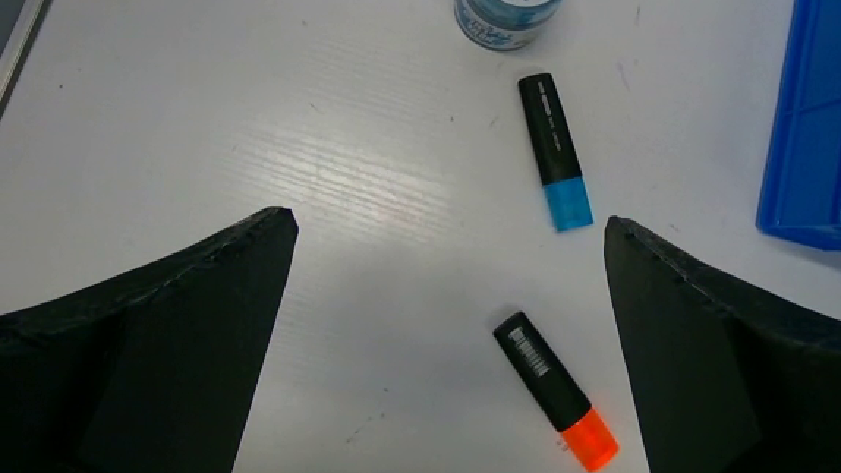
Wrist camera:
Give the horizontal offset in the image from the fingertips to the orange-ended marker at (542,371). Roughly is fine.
right 51 millimeters
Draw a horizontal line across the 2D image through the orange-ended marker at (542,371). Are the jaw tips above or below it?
above
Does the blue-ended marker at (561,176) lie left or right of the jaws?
right
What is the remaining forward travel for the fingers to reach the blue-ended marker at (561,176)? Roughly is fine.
roughly 146 millimeters
